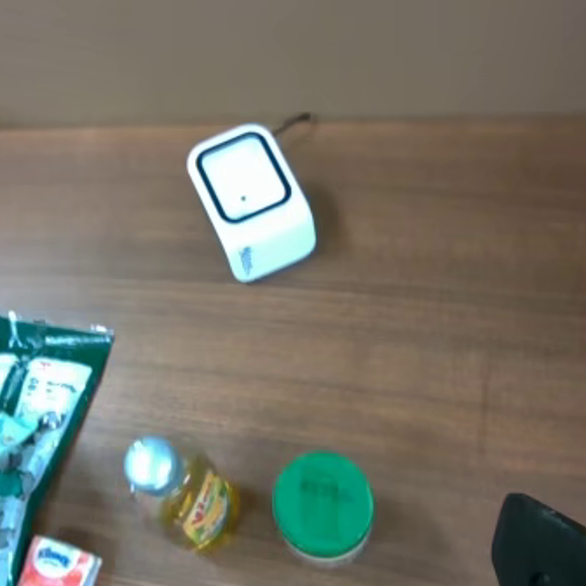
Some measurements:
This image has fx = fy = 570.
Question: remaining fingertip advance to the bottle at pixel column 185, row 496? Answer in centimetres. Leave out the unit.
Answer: 19.7

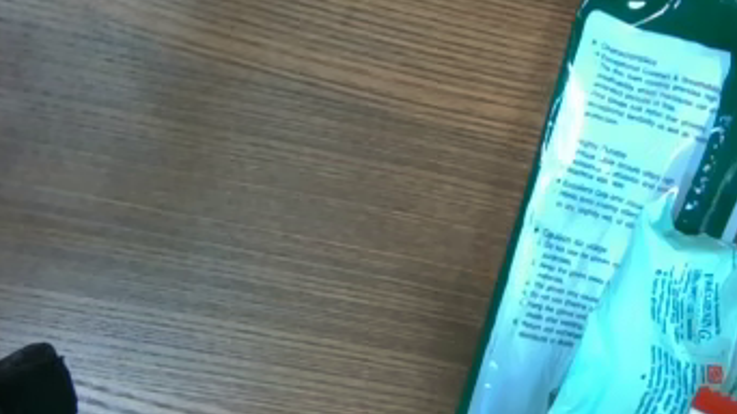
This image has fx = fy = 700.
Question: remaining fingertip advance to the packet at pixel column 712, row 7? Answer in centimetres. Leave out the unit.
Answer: 16.8

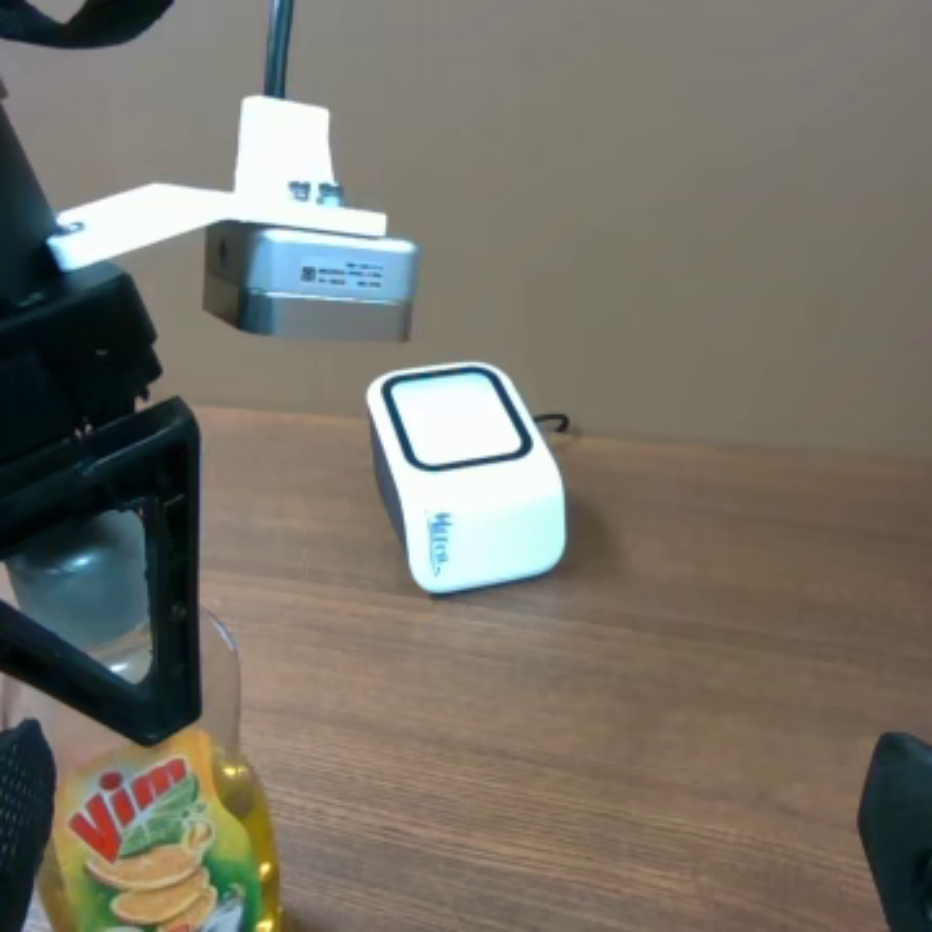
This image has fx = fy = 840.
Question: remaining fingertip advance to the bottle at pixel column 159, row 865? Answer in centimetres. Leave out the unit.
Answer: 7.9

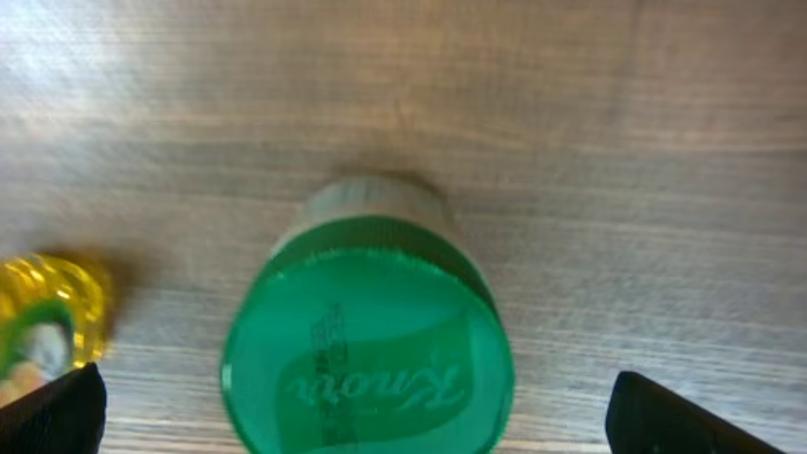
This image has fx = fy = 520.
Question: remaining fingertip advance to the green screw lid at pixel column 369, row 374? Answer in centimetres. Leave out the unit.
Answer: 1.8

